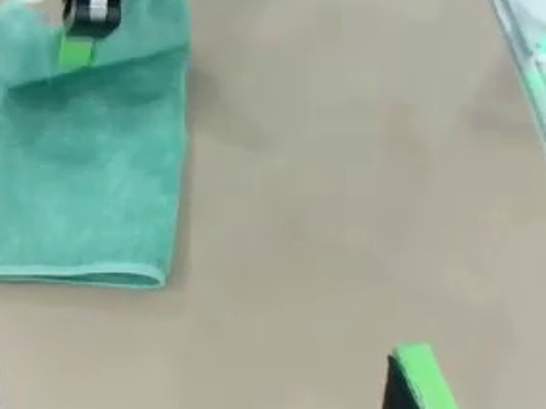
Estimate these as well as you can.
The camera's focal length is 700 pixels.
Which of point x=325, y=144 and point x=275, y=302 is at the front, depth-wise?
point x=275, y=302
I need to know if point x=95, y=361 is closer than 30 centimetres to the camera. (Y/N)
N
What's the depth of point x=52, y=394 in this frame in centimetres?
about 42.0 centimetres
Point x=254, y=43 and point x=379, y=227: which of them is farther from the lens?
point x=254, y=43
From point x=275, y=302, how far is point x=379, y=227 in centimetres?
about 10.1 centimetres
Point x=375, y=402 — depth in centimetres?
about 44.4 centimetres
